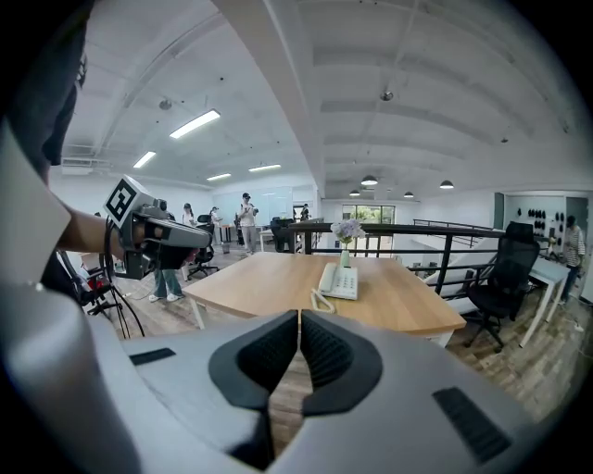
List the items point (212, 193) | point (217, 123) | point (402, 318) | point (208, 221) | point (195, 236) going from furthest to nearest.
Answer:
point (212, 193)
point (217, 123)
point (208, 221)
point (402, 318)
point (195, 236)

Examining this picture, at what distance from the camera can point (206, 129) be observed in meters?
2.782

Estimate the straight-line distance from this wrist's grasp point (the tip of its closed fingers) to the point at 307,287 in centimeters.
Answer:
56.2

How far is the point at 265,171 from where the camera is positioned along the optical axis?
569.6 centimetres

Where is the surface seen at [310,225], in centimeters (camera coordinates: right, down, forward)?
(10.4, -13.5, 121.1)

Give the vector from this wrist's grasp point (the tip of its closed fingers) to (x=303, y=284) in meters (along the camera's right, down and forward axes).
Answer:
(0.029, 0.162, 0.563)

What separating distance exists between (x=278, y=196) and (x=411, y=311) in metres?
6.043

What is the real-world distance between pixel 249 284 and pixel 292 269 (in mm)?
285

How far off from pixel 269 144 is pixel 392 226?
4.637 metres

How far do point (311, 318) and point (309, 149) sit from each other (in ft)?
8.985

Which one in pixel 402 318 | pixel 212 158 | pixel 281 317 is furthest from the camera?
pixel 212 158

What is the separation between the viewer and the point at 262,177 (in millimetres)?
5775

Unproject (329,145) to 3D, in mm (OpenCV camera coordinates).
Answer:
(979, -3064, 3946)

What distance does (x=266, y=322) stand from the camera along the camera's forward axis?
0.084m

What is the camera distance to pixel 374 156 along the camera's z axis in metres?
4.297

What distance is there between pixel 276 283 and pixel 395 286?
1.933 ft

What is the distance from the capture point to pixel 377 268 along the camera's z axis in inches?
32.95

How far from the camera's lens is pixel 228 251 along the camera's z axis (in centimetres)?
432.7

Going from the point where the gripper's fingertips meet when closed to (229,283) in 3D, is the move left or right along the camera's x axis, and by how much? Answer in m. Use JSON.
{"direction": "left", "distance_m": 0.354}

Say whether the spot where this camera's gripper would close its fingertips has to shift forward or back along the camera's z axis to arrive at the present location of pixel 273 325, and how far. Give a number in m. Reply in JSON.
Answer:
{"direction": "back", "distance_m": 0.025}

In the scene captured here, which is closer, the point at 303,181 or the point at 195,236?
the point at 195,236

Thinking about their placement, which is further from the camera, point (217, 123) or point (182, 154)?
point (182, 154)

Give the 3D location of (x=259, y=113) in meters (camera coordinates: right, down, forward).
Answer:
(-0.939, -3.076, 2.617)

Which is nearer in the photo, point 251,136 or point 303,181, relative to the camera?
point 251,136

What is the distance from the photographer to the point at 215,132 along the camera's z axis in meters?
3.033

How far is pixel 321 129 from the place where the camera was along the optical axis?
10.594 ft

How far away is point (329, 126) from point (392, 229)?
11.839ft
